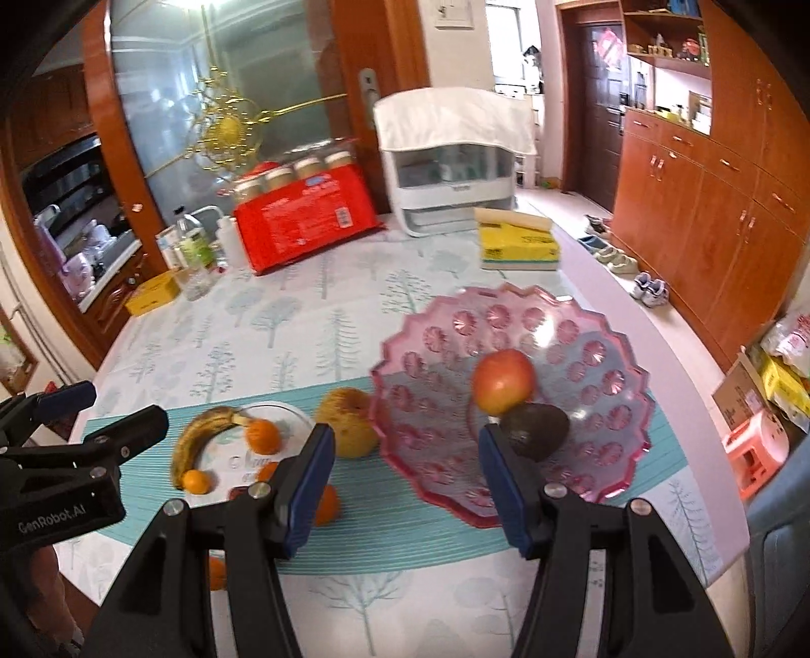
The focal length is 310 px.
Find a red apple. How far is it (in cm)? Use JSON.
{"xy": [504, 375], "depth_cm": 27.5}
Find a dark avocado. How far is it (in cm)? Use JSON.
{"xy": [535, 430], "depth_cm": 24.4}
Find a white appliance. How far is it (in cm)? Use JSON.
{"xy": [451, 145], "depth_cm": 48.0}
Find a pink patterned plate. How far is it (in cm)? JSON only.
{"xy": [426, 416], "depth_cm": 29.8}
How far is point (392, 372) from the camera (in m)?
0.300
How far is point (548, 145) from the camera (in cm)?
249.0
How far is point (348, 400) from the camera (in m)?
0.292
